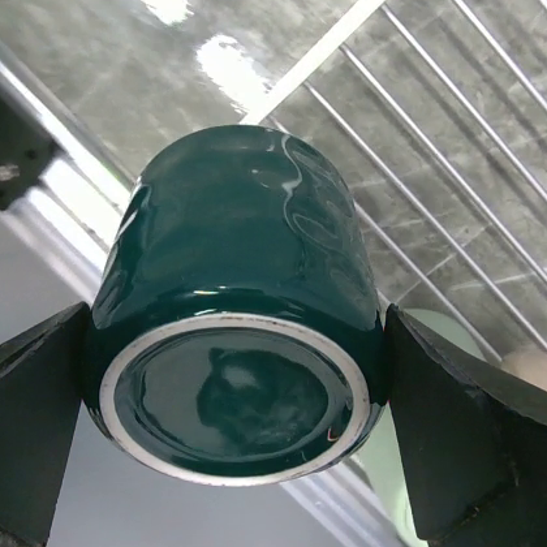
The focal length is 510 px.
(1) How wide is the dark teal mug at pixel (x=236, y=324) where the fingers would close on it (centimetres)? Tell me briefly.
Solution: 7.2 cm, roughly.
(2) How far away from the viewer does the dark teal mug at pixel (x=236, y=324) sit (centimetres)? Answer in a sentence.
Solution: I'd estimate 11.5 cm.
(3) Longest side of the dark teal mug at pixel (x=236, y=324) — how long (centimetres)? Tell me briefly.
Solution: Best guess, 11.1 cm.
